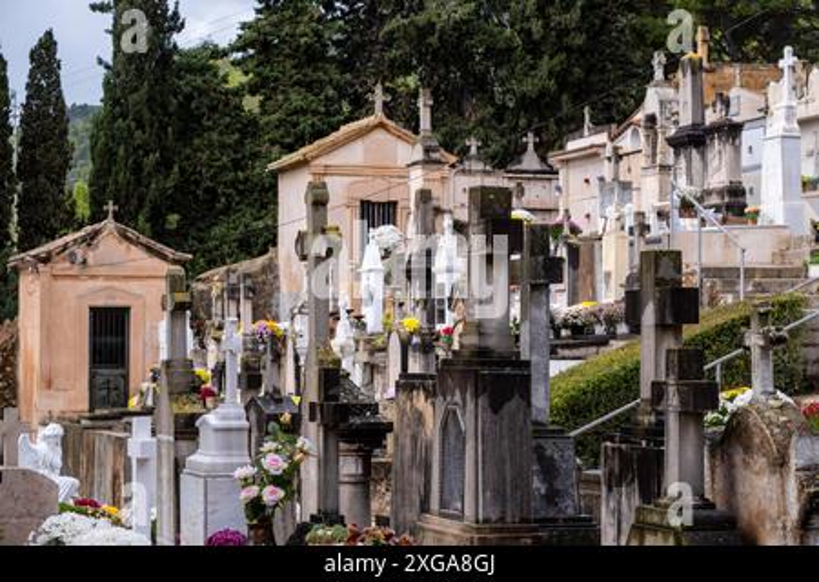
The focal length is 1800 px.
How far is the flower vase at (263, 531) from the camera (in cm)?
1313.3
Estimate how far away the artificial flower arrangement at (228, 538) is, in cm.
1279.7
